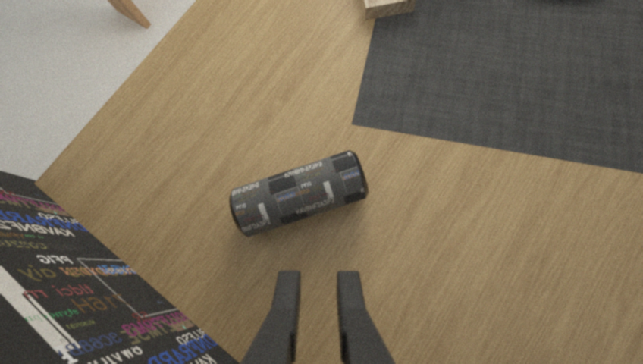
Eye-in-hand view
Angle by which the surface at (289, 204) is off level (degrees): 31
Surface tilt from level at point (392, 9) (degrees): 90
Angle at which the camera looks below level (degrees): 74
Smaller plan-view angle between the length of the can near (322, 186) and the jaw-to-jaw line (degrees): 18
